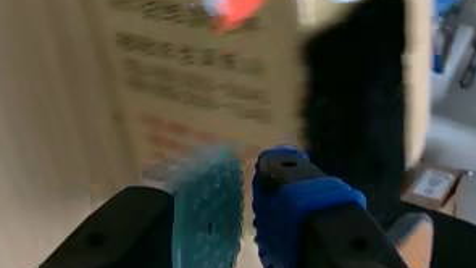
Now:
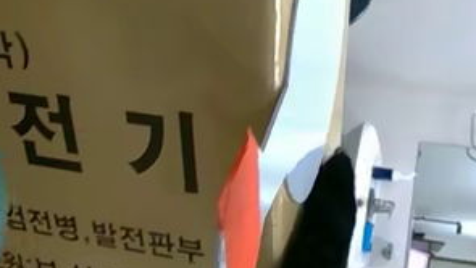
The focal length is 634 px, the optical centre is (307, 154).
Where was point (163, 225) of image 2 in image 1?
hidden
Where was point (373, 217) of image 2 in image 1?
out of view
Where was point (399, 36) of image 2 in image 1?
out of view
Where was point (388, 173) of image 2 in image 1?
out of view
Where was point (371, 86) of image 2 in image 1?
out of view
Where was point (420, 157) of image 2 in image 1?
out of view
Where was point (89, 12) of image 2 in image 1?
out of view
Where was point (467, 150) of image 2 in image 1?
out of view
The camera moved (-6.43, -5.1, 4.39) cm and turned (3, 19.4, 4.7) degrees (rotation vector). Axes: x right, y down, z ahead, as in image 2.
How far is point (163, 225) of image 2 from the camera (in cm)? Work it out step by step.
Same point in image 1: hidden, so can't triangulate
Estimated depth ≈ 15.0 cm
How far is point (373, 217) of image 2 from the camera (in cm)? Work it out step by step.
Same point in image 1: out of view, so can't triangulate
Estimated depth ≈ 261.9 cm
